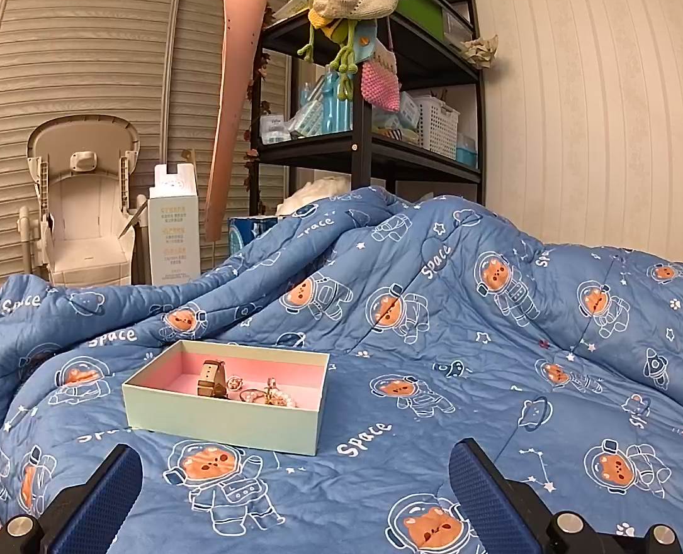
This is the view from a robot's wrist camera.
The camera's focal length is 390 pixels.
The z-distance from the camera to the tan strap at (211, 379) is 37 cm.
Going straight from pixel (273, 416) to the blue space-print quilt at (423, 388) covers 23 cm.
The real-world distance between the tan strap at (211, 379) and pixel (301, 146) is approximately 89 cm.
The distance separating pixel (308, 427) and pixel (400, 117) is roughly 103 cm.
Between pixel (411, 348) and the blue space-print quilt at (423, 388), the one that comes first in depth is the blue space-print quilt at (423, 388).
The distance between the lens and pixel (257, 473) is 29 cm.
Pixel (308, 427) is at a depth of 33 cm.
